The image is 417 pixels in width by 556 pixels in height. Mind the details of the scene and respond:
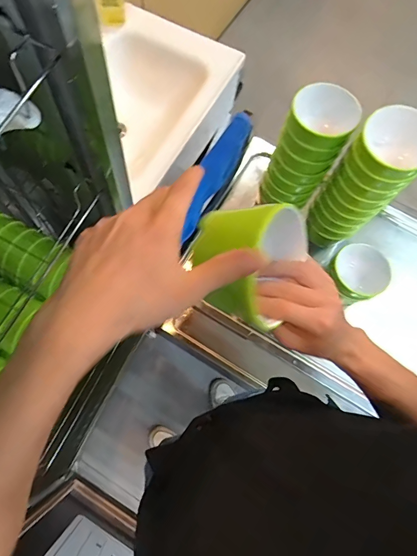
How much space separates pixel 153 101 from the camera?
98.3 centimetres

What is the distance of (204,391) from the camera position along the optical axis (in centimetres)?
142.9

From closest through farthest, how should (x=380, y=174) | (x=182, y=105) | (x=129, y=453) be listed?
1. (x=380, y=174)
2. (x=182, y=105)
3. (x=129, y=453)

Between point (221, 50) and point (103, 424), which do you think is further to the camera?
point (103, 424)

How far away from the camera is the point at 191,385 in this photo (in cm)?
142.9

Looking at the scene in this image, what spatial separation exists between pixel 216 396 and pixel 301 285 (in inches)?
41.86

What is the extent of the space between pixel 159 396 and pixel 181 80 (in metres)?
1.062

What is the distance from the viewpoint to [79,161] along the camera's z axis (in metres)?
0.506

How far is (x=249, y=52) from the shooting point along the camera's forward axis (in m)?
2.043

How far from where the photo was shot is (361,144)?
56.6cm

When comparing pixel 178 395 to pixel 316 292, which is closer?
pixel 316 292

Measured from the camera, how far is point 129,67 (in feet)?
3.033

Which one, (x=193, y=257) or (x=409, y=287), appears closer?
(x=193, y=257)

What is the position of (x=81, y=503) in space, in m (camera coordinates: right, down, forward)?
(-0.370, 0.655, 1.093)

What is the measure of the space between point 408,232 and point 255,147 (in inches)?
15.70

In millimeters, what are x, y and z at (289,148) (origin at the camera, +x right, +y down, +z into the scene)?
(135, -218, 635)

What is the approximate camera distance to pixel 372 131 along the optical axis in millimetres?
592

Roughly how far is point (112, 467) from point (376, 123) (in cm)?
128.0

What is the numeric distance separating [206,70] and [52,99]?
69.5 cm

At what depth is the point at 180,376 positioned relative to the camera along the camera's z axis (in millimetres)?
1430

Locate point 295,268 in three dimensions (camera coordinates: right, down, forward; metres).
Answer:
(0.083, -0.009, 0.371)

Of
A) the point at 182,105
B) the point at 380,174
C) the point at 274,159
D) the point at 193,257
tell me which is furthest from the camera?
the point at 182,105

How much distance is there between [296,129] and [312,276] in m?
0.322
